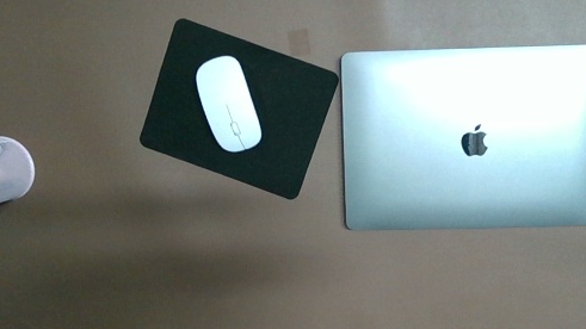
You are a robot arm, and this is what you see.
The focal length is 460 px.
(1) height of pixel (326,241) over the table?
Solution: 0.0 cm
